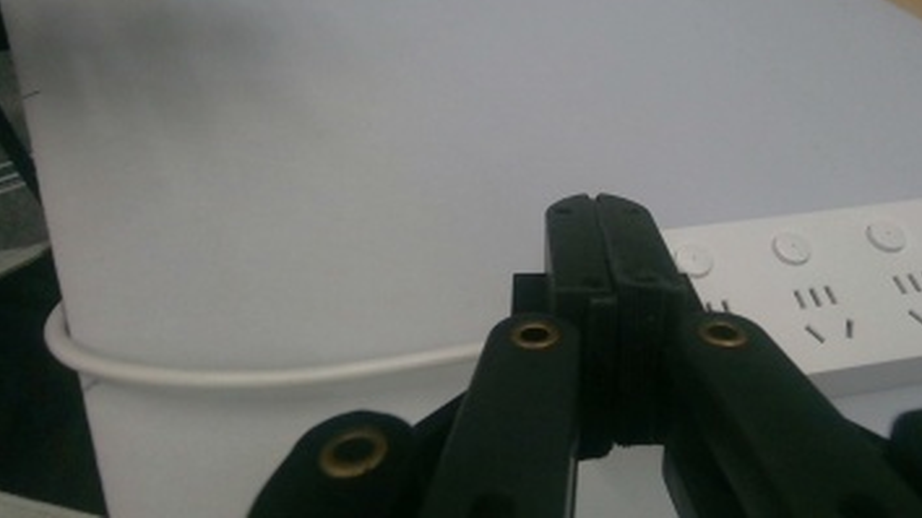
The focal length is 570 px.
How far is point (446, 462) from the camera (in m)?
0.052
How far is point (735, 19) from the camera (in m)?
0.371
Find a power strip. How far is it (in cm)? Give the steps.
Location: (912, 290)
Edges: (867, 206), (888, 387)
Size in the image = √((888 - 867)² + (387 - 206)²) = 182 px
True size ≈ 7.3 cm
Depth = focal length · true size / size in the image = 570 · 7.3 / 182 = 22.9 cm
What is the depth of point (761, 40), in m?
0.357
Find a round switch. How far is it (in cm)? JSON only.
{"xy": [886, 235], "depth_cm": 22.8}
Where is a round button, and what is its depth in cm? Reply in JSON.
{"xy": [790, 245], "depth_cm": 22.4}
